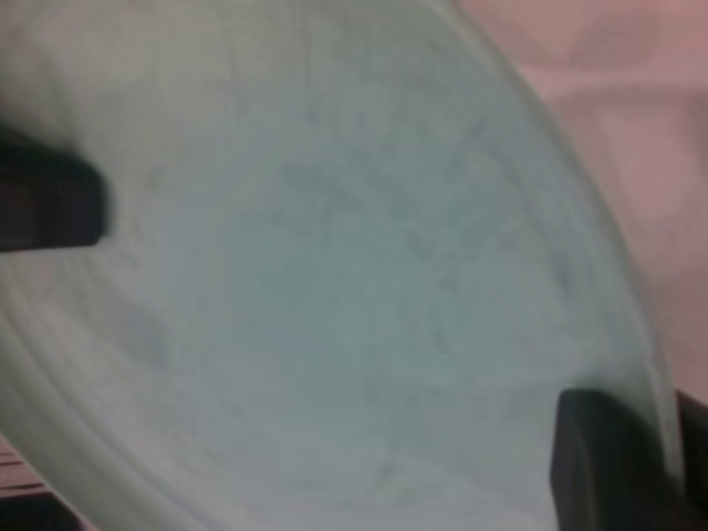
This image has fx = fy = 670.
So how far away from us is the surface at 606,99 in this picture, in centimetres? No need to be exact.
Depth: 22cm.
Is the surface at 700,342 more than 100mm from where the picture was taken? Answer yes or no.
yes
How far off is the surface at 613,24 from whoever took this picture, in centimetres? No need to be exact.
Maybe 22cm.
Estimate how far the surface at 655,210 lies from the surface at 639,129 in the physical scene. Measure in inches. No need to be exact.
Roughly 1in.
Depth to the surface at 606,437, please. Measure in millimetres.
Roughly 104mm from the viewpoint.
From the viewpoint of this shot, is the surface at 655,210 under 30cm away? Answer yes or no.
yes
